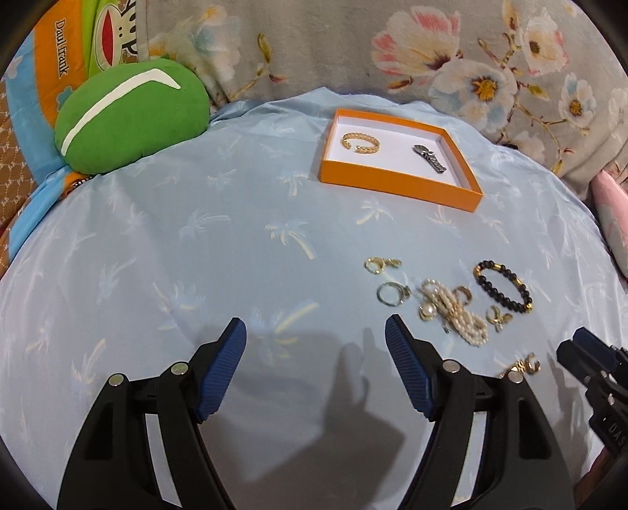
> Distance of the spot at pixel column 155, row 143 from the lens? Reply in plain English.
Close to 33.5 cm.
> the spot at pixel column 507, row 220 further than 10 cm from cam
yes
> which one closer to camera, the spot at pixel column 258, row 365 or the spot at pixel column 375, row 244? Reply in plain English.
The spot at pixel column 258, row 365, it seems.
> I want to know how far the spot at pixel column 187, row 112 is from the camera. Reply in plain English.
Maybe 37.0 cm.
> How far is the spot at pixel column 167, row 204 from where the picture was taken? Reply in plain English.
Its depth is about 23.1 cm.
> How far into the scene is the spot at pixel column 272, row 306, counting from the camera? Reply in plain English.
Roughly 15.8 cm from the viewpoint.
